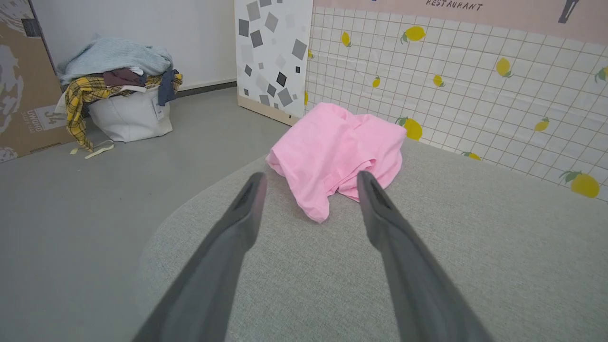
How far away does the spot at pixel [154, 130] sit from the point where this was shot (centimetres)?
roughly 113.9 centimetres
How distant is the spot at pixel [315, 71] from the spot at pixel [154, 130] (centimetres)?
roughly 84.7 centimetres
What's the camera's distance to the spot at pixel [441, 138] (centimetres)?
roughly 92.4 centimetres
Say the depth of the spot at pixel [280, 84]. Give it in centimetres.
roughly 129.7 centimetres
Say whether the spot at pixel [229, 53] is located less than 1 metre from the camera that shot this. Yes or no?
no
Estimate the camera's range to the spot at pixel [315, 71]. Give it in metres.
roughly 1.137 metres
